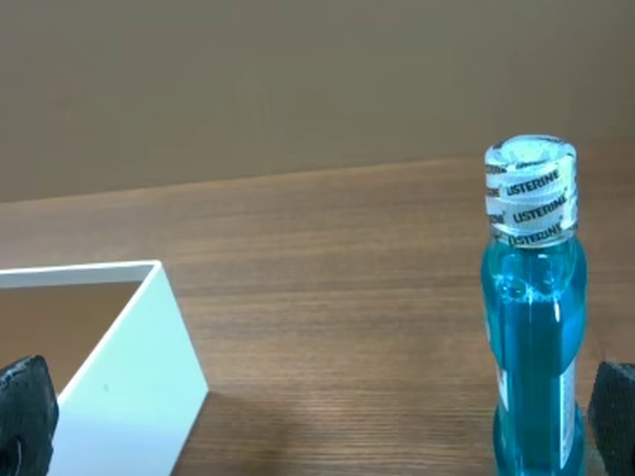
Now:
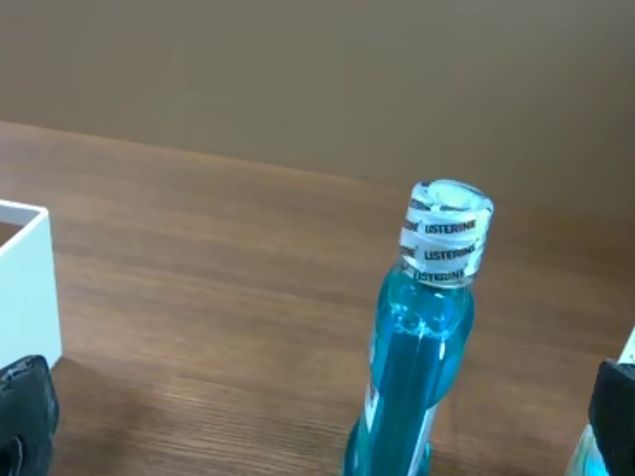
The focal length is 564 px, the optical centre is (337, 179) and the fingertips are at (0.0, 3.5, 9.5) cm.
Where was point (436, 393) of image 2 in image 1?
[563, 358]
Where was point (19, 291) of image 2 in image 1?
[152, 339]
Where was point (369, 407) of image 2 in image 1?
[501, 385]
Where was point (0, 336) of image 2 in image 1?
[146, 384]
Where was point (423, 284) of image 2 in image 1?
[521, 248]
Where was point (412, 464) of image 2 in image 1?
[563, 435]
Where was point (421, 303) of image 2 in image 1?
[525, 268]
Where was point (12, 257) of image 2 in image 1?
[139, 310]
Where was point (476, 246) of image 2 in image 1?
[567, 196]
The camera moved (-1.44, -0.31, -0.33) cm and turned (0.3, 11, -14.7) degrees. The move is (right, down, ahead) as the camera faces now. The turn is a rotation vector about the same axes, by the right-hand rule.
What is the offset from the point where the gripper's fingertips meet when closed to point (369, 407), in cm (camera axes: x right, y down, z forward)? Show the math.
Same point in image 1: (501, 385)
Lens distortion: small
With the camera's turn undone = (501, 385) rotated by (-0.3, -11, 14.7) degrees = (334, 403)
Parallax in x = 334 − 369 = -35 px
Pixels from centre = 334 − 337 = -3 px
Depth = (focal length × move right − pixels from centre × move ahead) ÷ parallax = (564 × (-1.44) − (-3) × (-0.33)) ÷ (-35) = (-812.16 − 0.99) ÷ (-35) = -813.15 ÷ (-35) = 23.2 cm
Right of the camera = (x − centre x) × depth ÷ focal length = (369 − 337) × 23.2 ÷ 564 = 1.3 cm
Down from the camera = (y − centre y) × depth ÷ focal length = (407 − 179) × 23.2 ÷ 564 = 9.4 cm
From the fingertips = (right, down, depth) − fingertips = (1.3, 9.4, 23.2) − (0.0, 3.5, 9.5) = (1.3, 5.9, 13.7) cm
Between the fingers? no
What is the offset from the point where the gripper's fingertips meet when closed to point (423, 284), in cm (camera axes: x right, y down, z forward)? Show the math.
Same point in image 1: (521, 248)
Lens distortion: small
With the camera's turn undone = (521, 248) rotated by (-0.3, -11, 14.7) degrees = (386, 277)
Parallax in x = 386 − 423 = -37 px
Pixels from centre = 386 − 337 = 49 px
Depth = (focal length × move right − pixels from centre × move ahead) ÷ parallax = (564 × (-1.44) − 49 × (-0.33)) ÷ (-37) = (-812.16 − (-16.17)) ÷ (-37) = -795.99 ÷ (-37) = 21.5 cm
Right of the camera = (x − centre x) × depth ÷ focal length = (423 − 337) × 21.5 ÷ 564 = 3.3 cm
Down from the camera = (y − centre y) × depth ÷ focal length = (284 − 179) × 21.5 ÷ 564 = 4.0 cm
From the fingertips = (right, down, depth) − fingertips = (3.3, 4.0, 21.5) − (0.0, 3.5, 9.5) = (3.3, 0.5, 12.0) cm
Between the fingers? no
